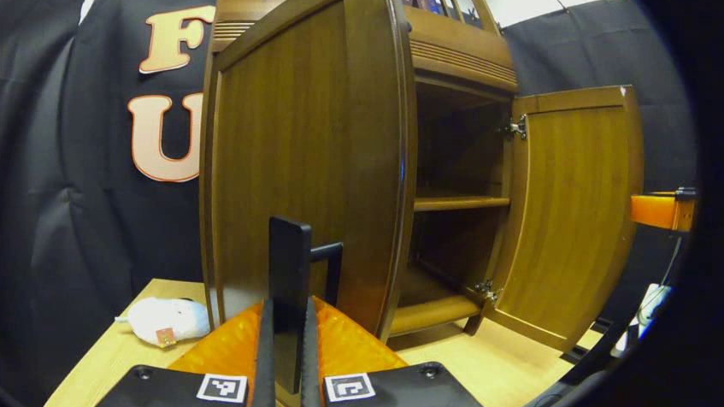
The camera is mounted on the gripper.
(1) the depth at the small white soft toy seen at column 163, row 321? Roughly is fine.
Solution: Approximately 16 inches.
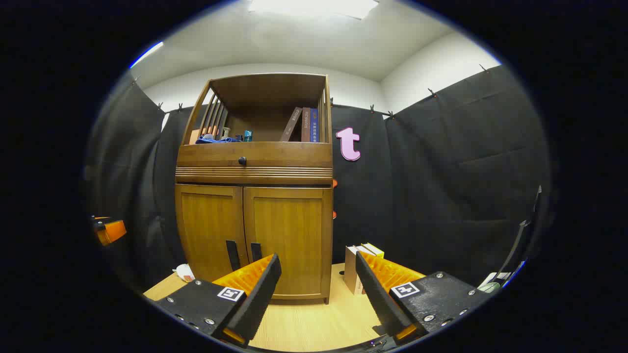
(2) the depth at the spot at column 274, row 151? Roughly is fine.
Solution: Approximately 21 inches.
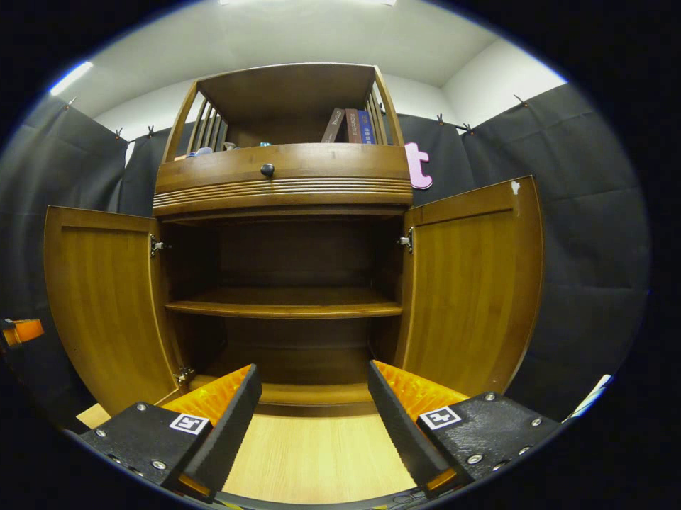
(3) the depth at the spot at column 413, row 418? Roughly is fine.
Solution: Approximately 3 inches.
